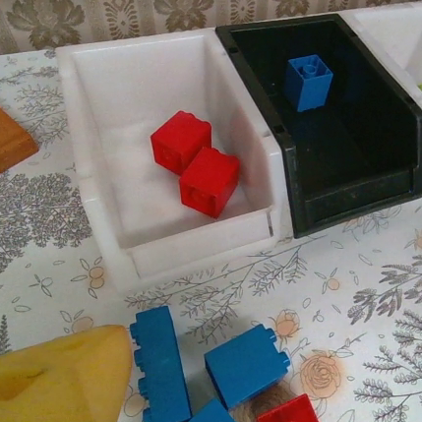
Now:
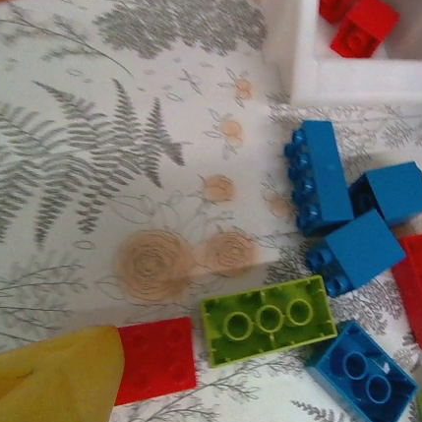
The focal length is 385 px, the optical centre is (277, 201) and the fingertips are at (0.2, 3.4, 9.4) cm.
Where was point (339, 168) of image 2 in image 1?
[176, 359]
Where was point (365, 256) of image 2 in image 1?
out of view
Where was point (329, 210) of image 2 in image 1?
[162, 415]
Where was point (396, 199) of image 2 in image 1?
[244, 375]
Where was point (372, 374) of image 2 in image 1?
out of view
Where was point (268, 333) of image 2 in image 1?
out of view
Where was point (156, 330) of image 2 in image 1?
out of view
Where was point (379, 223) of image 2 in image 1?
[220, 417]
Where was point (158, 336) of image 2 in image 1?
out of view
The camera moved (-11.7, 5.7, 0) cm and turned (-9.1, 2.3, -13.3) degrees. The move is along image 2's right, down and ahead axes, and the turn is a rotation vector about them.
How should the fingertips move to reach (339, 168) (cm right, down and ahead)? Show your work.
Match in image 1: (176, 359)
Lens distortion: small
Corrected for the turn = (176, 359) rotated by (9.1, -2.3, 13.3) degrees = (139, 266)
Parallax in x = 139 - 339 = -200 px
Pixels from centre = 139 - 277 = -138 px
Depth = (focal length × move right - pixels from centre × move ahead) / parallax = (385 × (-11.7) - (-138) × 0) / (-200) = (-4504.5 - 0) / (-200) = -4504.5 / (-200) = 22.5 cm
Right of the camera = (x - centre x) × depth / focal length = (339 - 277) × 22.5 / 385 = 3.6 cm
Down from the camera = (y - centre y) × depth / focal length = (168 - 201) × 22.5 / 385 = -1.9 cm
Offset = (right, down, depth) - fingertips = (3.6, -1.9, 22.5) - (0.2, 3.4, 9.4) = (3.4, -5.3, 13.1) cm
Would closing now pinch that exact spot? no
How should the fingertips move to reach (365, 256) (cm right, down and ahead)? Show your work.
Match in image 1: out of view, so can't triangulate
Depth ≈ 20.4 cm
Right of the camera = (x - centre x) × depth / focal length = (365 - 277) × 20.4 / 385 = 4.7 cm
Down from the camera = (y - centre y) × depth / focal length = (256 - 201) × 20.4 / 385 = 2.9 cm
Offset = (right, down, depth) - fingertips = (4.7, 2.9, 20.4) - (0.2, 3.4, 9.4) = (4.5, -0.5, 11.0) cm
Would closing now pinch that exact spot? no
